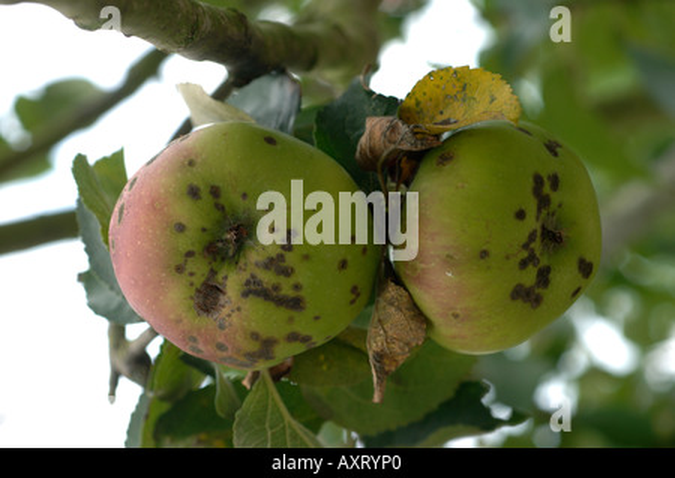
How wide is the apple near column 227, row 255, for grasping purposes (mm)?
70 millimetres wide.
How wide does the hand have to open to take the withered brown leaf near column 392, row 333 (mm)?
I'd estimate 16 millimetres.
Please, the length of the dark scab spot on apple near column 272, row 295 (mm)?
17 millimetres.
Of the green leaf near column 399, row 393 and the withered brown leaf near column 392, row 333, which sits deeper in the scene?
The green leaf is the more distant one.
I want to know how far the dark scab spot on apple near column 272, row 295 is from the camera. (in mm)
Estimated at 318 millimetres.
